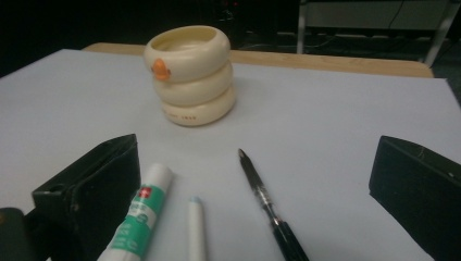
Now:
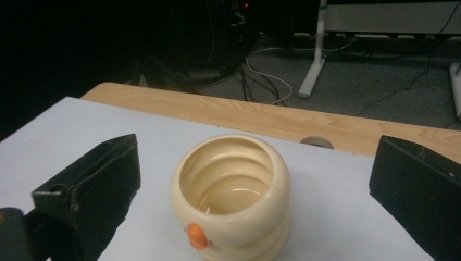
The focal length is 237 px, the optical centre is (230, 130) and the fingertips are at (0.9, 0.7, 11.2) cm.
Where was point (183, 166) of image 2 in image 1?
[155, 39]
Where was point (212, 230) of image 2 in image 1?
[170, 60]
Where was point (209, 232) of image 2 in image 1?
[168, 62]
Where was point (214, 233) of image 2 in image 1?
[172, 62]
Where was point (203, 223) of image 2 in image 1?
[165, 56]
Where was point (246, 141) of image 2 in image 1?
[201, 30]
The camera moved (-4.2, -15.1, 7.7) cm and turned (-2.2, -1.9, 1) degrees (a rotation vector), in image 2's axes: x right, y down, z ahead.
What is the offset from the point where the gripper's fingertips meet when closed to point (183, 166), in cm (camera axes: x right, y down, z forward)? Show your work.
In image 1: (155, 39)
Lens distortion: small
Corrected for the turn = (155, 39) rotated by (2.2, 1.9, -1) degrees = (161, 31)
Shift in y = 31 - 166 = -135 px
Pixels from centre = 31 - 130 = -99 px
Depth = (focal length * move down - pixels from centre * move ahead) / shift = (237 * (-15.1) - (-99) * 7.7) / (-135) = (-3578.7 - (-762.3)) / (-135) = -2816.4 / (-135) = 20.9 cm
Right of the camera = (x - centre x) * depth / focal length = (183 - 230) * 20.9 / 237 = -4.1 cm
Down from the camera = (y - centre y) * depth / focal length = (166 - 130) * 20.9 / 237 = 3.2 cm
Offset = (right, down, depth) - fingertips = (-4.1, 3.2, 20.9) - (0.9, 0.7, 11.2) = (-5.0, 2.5, 9.7) cm
Between the fingers? no
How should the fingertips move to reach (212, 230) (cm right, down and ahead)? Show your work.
In image 1: (170, 60)
Lens distortion: small
Corrected for the turn = (170, 60) rotated by (2.2, 1.9, -1) degrees = (176, 52)
Shift in y = 52 - 230 = -178 px
Pixels from centre = 52 - 130 = -78 px
Depth = (focal length * move down - pixels from centre * move ahead) / shift = (237 * (-15.1) - (-78) * 7.7) / (-178) = (-3578.7 - (-600.6)) / (-178) = -2978.1 / (-178) = 16.7 cm
Right of the camera = (x - centre x) * depth / focal length = (212 - 230) * 16.7 / 237 = -1.3 cm
Down from the camera = (y - centre y) * depth / focal length = (230 - 130) * 16.7 / 237 = 7.0 cm
Offset = (right, down, depth) - fingertips = (-1.3, 7.0, 16.7) - (0.9, 0.7, 11.2) = (-2.2, 6.3, 5.5) cm
Between the fingers? no
